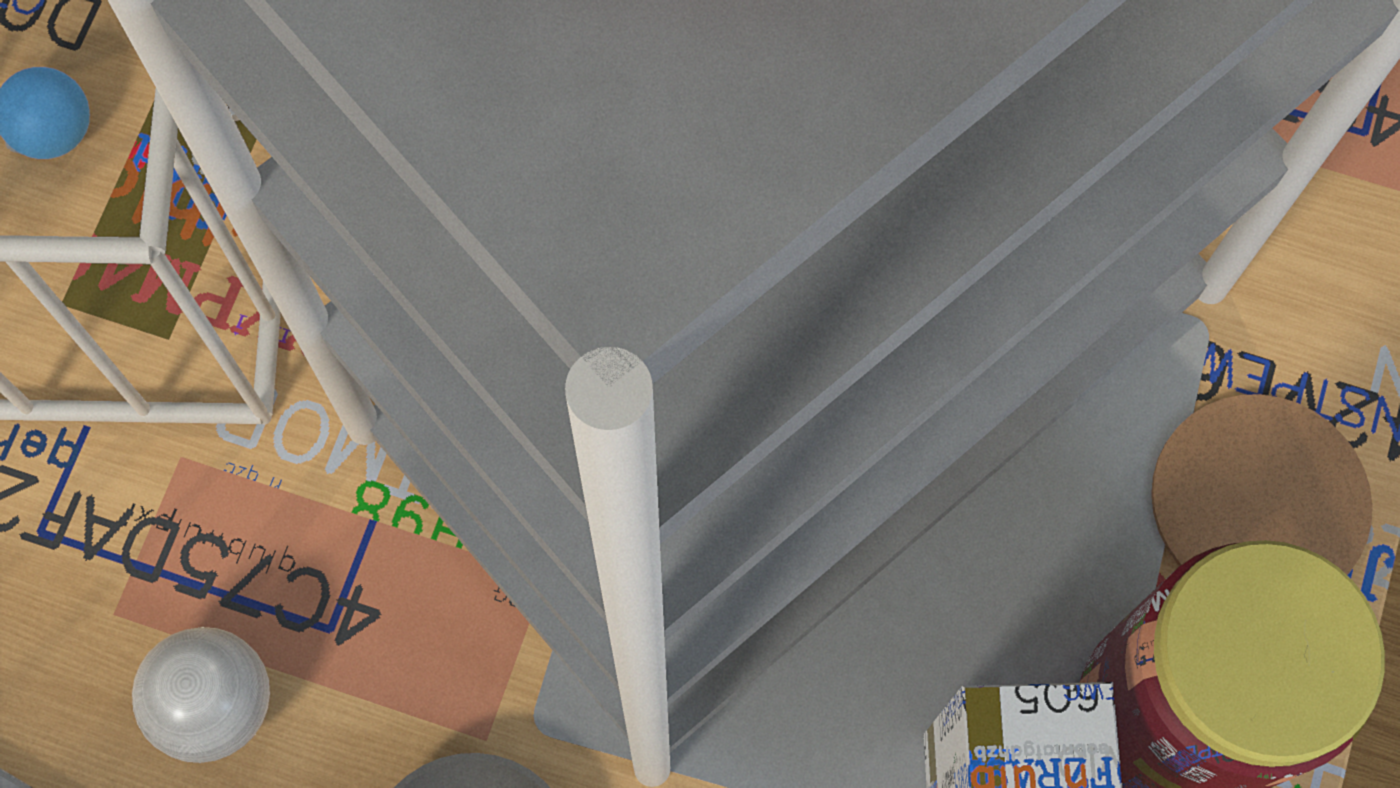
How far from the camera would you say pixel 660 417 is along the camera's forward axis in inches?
19.59

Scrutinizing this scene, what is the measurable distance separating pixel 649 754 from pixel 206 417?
0.911 feet

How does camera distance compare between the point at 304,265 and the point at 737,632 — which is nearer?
the point at 304,265

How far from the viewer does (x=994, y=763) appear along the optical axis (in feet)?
2.458

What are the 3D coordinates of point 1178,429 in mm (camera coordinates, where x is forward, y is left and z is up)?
(920, -218, -16)

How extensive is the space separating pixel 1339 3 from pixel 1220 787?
0.983ft

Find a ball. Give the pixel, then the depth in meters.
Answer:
(200,694), 0.829 meters

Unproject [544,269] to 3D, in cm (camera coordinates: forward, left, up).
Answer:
(37.0, 2.8, 2.3)

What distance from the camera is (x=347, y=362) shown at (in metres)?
0.776

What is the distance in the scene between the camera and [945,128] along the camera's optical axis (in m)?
0.386

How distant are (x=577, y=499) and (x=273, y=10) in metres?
0.157

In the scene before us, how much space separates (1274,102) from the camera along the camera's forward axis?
26.33 inches

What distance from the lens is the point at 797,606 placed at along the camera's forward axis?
2.891 feet

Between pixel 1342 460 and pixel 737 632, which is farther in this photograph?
pixel 1342 460

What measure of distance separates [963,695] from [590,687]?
185 millimetres

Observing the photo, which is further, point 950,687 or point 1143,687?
point 950,687

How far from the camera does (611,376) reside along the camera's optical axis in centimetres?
36.4

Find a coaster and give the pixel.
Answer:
(1261, 482)

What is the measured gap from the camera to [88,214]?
953mm
